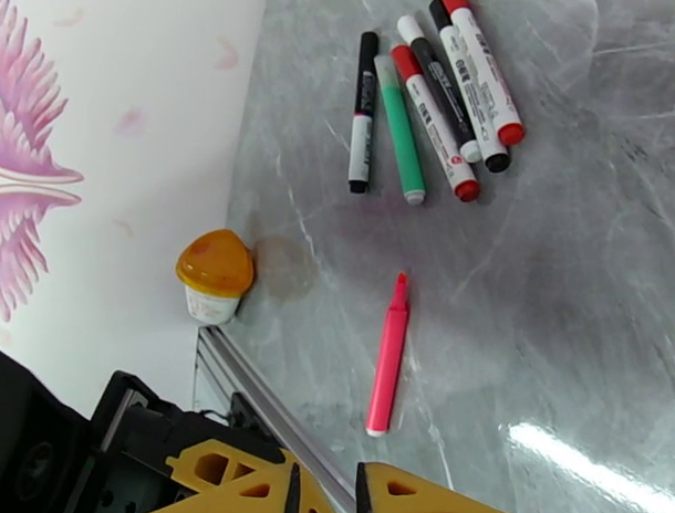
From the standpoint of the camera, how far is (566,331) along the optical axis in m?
0.22

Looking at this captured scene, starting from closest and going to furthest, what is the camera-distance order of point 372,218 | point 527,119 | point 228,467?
point 228,467 → point 527,119 → point 372,218

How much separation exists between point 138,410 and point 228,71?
0.67 meters

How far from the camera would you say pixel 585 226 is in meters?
0.21

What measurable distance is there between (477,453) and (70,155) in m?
0.68

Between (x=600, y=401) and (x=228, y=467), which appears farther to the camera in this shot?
(x=600, y=401)

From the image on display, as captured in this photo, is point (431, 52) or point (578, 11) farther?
point (431, 52)

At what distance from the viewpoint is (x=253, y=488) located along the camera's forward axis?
0.08 meters

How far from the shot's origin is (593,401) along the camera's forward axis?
20.0cm

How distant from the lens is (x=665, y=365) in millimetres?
168

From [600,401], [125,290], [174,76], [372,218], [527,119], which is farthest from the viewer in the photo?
[125,290]

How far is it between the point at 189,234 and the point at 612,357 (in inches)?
26.25

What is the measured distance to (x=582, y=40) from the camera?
0.21 metres

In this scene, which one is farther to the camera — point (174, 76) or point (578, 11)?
point (174, 76)

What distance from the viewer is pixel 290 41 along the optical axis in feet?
1.81

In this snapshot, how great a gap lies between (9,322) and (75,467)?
26.28 inches

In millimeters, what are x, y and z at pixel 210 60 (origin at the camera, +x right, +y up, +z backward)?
(-202, 315, -686)

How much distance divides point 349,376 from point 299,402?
10.0 cm

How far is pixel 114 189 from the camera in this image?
2.192ft

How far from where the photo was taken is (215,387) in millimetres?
692

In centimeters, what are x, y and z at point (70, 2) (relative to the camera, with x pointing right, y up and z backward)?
(-41.5, 39.5, -55.3)

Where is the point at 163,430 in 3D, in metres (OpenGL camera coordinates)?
(-0.059, -0.060, -0.144)

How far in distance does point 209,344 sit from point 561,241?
614mm
